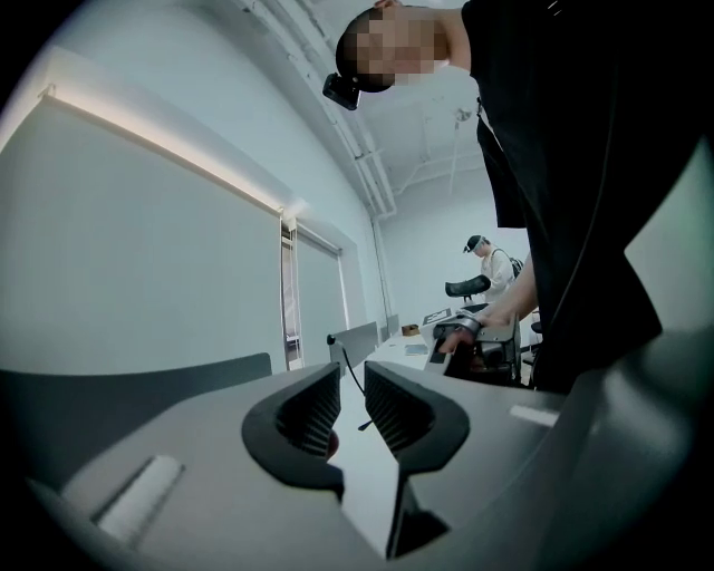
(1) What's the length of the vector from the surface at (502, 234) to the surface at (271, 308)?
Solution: 313.2 centimeters
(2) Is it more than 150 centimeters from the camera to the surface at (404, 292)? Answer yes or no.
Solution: Yes
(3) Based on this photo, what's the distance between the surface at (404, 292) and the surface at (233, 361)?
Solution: 240.5 centimeters
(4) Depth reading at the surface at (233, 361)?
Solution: 36.2 centimeters
